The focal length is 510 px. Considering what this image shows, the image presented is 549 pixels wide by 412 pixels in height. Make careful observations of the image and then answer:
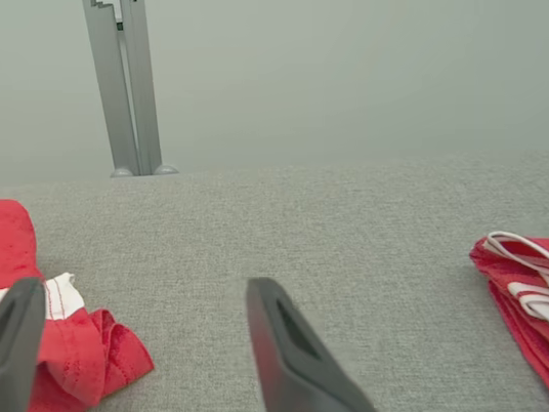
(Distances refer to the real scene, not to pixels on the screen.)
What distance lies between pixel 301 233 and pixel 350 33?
412 millimetres

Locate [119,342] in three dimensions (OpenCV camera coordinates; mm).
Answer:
(-72, 65, 230)

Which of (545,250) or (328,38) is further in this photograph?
(328,38)

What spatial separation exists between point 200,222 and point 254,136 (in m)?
0.395

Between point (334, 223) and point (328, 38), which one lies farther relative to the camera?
point (328, 38)

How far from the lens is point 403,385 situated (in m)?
0.251

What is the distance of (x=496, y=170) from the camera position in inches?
18.00

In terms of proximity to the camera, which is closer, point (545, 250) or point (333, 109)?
point (545, 250)

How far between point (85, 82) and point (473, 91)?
0.505m

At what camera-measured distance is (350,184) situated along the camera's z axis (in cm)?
42.9

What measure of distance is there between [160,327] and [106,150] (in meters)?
0.526

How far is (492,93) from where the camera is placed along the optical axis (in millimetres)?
749

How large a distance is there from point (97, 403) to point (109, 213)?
0.199 meters

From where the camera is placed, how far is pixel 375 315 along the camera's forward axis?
291 mm

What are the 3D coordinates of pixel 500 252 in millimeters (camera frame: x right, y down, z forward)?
(113, 25, 302)

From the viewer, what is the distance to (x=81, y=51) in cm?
66.1

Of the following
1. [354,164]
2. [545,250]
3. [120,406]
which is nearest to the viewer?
[120,406]

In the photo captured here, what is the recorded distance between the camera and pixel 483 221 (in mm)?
378

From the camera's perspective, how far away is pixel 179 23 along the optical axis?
659 mm

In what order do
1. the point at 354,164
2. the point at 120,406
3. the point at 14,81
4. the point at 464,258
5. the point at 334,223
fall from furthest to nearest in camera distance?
the point at 14,81, the point at 354,164, the point at 334,223, the point at 464,258, the point at 120,406

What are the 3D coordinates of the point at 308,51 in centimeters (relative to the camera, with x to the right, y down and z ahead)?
(3.9, -19.4, 69.8)

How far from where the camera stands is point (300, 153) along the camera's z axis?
30.12 inches

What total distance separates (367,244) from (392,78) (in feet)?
1.407
